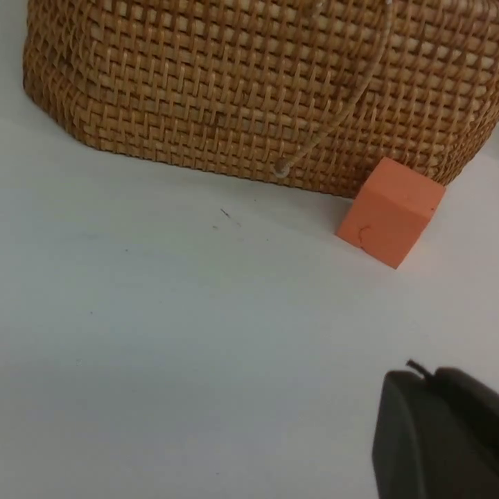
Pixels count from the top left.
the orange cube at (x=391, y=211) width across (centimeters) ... 3.5
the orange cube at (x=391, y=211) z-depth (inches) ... 11.9
